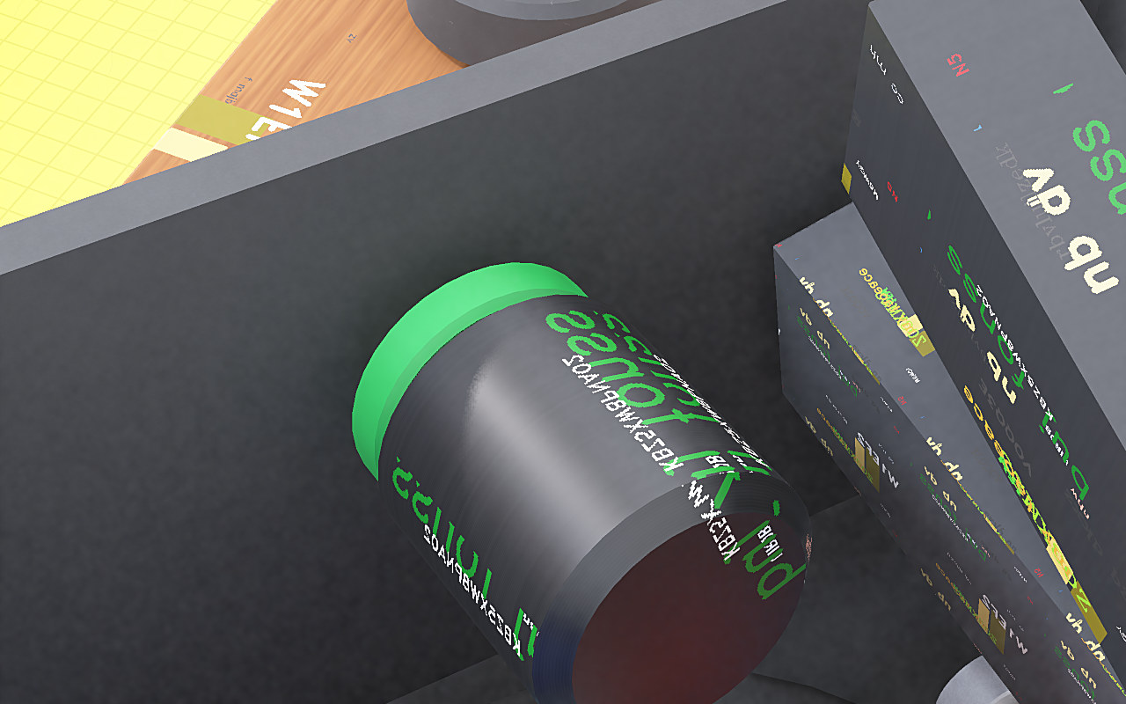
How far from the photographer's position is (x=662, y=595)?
20.04 inches

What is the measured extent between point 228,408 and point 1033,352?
19.5 cm

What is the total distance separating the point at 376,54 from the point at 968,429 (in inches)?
14.97

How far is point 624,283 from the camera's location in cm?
62.6

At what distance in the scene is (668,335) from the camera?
652mm

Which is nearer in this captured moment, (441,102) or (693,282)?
(441,102)

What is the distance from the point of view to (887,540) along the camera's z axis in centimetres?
75.1

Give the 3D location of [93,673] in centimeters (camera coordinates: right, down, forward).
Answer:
(-11.9, 8.1, 62.2)

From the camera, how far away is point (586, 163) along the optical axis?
0.586 m

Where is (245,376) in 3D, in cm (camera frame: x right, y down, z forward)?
(-7.4, 0.6, 57.5)

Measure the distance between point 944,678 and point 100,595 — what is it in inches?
10.02

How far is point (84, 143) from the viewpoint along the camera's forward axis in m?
2.164

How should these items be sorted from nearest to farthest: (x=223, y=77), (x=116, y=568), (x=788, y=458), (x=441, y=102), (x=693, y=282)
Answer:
1. (x=441, y=102)
2. (x=116, y=568)
3. (x=693, y=282)
4. (x=788, y=458)
5. (x=223, y=77)

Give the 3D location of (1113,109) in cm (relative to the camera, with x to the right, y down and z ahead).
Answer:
(10.8, -4.8, 48.3)

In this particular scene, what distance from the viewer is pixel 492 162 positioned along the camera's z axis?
0.568 metres

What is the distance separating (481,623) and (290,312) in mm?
90

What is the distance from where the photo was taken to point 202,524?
604mm

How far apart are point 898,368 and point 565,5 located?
0.315 metres

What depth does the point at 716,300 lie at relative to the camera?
0.652 metres

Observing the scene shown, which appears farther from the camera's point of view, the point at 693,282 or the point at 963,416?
the point at 693,282

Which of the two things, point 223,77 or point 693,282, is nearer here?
point 693,282

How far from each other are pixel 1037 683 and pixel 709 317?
0.132 m

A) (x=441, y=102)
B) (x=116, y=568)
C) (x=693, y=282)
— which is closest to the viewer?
(x=441, y=102)
